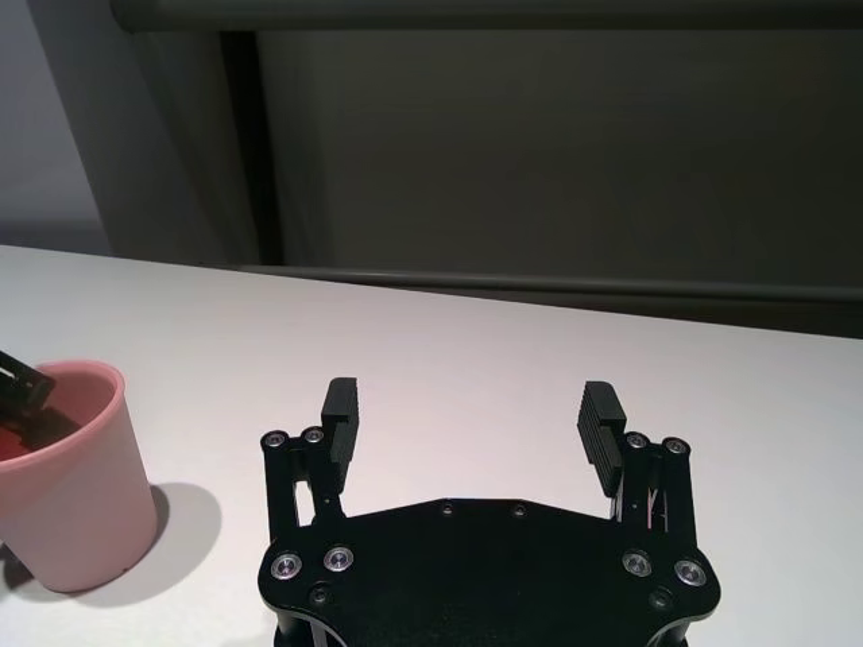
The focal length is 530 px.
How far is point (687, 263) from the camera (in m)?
0.913
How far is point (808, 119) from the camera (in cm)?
77.9
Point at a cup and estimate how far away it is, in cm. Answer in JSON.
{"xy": [76, 499], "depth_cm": 20.9}
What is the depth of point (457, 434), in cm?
31.9
